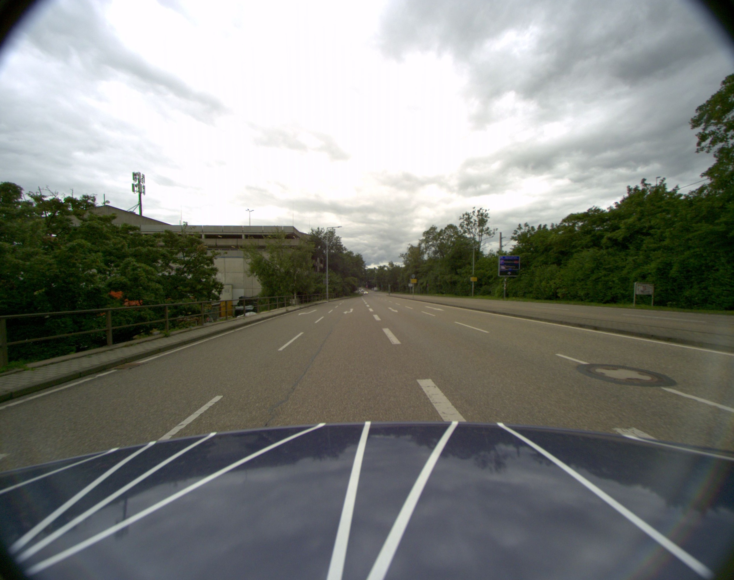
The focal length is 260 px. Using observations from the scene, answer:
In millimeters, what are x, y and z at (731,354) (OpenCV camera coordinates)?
(7601, 1285, 5396)

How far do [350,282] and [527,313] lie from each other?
190ft

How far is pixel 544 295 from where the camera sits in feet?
82.5

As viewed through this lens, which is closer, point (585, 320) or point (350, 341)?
point (350, 341)

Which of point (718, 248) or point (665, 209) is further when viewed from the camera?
point (665, 209)

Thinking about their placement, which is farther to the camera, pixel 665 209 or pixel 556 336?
pixel 665 209

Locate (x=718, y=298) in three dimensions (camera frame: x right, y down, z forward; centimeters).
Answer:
(1758, 28, 1292)

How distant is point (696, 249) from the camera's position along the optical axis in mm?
13319

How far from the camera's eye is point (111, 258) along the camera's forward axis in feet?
30.6

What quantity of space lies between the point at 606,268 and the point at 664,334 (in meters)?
14.2

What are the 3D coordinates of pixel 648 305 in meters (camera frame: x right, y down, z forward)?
(17.28, 0.79, 15.92)

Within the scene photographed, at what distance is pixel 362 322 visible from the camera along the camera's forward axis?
43.8ft

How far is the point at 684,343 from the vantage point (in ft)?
20.6

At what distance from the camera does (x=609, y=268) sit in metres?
18.4

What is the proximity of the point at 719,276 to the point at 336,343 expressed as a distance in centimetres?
1871

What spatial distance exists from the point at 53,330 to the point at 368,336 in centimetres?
833

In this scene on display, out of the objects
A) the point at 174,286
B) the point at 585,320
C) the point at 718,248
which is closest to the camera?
the point at 585,320

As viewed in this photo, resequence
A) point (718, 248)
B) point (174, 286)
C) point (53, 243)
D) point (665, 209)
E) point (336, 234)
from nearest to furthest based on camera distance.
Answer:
point (53, 243) < point (174, 286) < point (718, 248) < point (665, 209) < point (336, 234)

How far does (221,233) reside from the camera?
171 ft

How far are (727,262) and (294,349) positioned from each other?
20329mm

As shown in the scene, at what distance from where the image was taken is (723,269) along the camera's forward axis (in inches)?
486

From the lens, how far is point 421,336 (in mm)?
8725

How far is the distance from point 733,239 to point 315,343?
19.5 m
